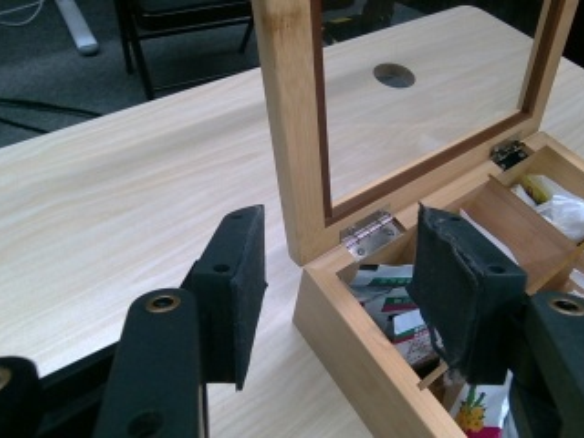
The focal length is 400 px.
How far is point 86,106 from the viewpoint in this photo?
1.309 meters

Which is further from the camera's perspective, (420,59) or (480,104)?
(480,104)

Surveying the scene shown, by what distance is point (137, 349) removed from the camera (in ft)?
0.194

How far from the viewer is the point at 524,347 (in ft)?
0.224

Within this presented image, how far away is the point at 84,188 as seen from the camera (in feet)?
1.063

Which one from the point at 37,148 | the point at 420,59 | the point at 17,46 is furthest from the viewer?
the point at 17,46

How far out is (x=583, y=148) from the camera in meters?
0.401

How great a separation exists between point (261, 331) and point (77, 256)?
143mm

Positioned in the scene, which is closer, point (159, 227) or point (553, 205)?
point (553, 205)

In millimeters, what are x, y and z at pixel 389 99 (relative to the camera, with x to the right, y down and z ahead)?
(51, -63, 206)

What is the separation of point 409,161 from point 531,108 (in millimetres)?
122

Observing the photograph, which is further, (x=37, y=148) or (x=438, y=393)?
(x=37, y=148)

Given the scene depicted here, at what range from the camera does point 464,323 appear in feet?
0.255

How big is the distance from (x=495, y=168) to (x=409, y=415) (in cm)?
17.7

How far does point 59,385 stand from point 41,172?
324 millimetres

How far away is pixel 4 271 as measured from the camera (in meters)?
0.277

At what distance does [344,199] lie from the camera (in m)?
0.215

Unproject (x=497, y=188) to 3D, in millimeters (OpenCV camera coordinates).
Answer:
(139, -20, 261)

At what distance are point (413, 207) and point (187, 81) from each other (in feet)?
4.360

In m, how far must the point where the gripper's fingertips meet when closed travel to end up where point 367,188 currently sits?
0.116

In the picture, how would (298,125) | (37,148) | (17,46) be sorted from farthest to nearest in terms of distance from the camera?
(17,46) → (37,148) → (298,125)

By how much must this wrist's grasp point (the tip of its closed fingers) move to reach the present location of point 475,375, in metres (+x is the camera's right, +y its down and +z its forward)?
(0.023, 0.024, -0.034)

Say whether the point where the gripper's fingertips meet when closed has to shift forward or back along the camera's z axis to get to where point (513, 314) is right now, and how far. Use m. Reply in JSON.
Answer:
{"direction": "back", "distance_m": 0.040}

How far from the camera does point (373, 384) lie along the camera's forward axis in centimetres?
19.9

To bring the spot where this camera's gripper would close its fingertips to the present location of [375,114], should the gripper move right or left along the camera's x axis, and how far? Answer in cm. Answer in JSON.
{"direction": "right", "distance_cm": 2.9}

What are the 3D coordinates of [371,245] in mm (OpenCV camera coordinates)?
(45, 15, 224)

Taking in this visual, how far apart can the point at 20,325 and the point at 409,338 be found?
0.238 m
